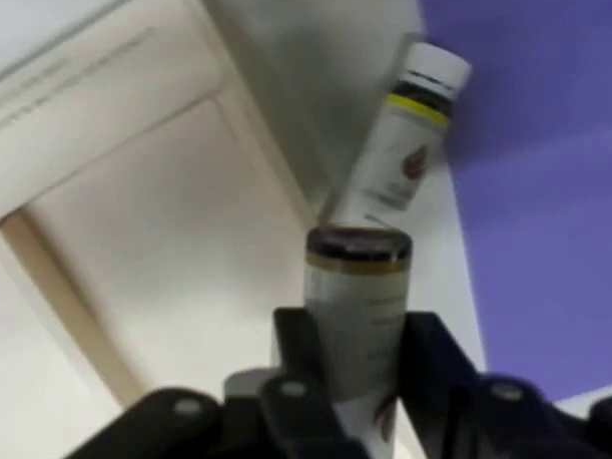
Input: Pixel column 400, row 111 is how far from the camera in centimetres?
Output: 25.9 centimetres
Input: In this picture, how far from the camera is the small bottle located at column 359, row 299 in centimetres?
Output: 15.8 centimetres
Input: Which is farther away in this picture, pixel column 274, row 192 or pixel column 509, row 224?
Output: pixel column 509, row 224
